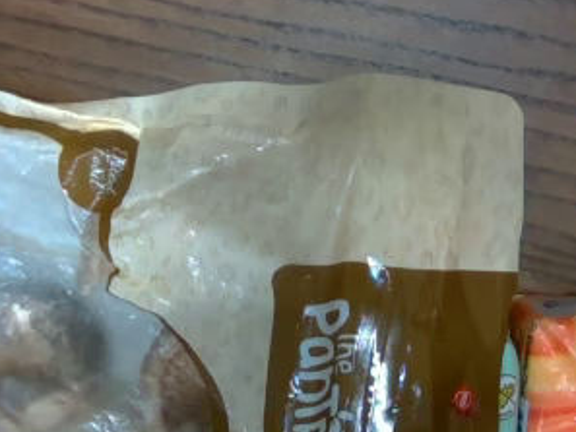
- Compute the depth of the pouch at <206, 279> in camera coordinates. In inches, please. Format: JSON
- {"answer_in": 6.2}
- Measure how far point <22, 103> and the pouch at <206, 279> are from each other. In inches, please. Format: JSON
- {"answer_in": 2.7}
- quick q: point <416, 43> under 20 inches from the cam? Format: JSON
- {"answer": true}
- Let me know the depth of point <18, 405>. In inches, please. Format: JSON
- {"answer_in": 7.0}
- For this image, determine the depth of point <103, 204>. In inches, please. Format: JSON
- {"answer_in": 6.3}
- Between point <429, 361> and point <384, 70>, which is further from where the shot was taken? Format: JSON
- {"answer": "point <384, 70>"}
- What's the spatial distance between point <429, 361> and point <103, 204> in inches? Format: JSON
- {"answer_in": 3.6}
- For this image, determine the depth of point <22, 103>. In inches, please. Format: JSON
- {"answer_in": 6.5}
